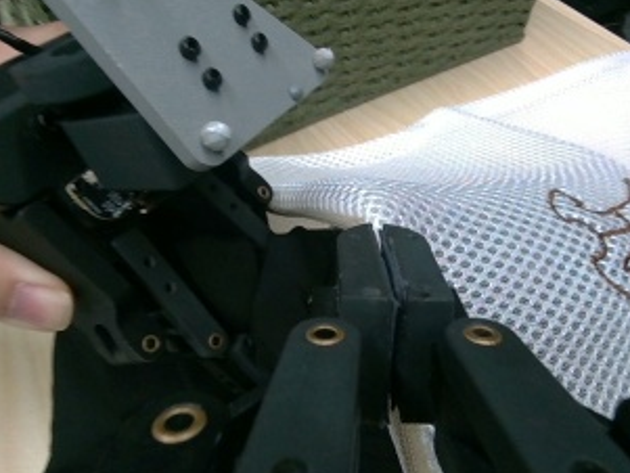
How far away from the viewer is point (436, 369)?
0.320ft

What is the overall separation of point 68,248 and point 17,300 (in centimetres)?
1.5

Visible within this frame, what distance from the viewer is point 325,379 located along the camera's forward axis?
0.078 m

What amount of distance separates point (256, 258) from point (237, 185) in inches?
1.13

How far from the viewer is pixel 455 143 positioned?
0.300m

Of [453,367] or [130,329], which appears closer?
[453,367]

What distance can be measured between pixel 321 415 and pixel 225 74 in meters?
0.058

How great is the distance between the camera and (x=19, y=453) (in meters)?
0.231

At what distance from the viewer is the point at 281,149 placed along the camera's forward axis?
338mm

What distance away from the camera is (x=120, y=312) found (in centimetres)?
11.0

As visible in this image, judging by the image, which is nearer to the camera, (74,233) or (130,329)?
(74,233)

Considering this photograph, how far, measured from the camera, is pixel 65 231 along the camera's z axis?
0.097 m

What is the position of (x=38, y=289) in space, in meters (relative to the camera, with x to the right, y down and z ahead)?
(-0.058, 0.011, 0.098)

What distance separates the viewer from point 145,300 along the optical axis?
0.463 ft

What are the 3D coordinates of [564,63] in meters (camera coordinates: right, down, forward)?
(0.216, -0.150, 0.381)

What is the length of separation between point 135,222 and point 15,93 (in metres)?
0.038

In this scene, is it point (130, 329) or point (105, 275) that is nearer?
point (105, 275)
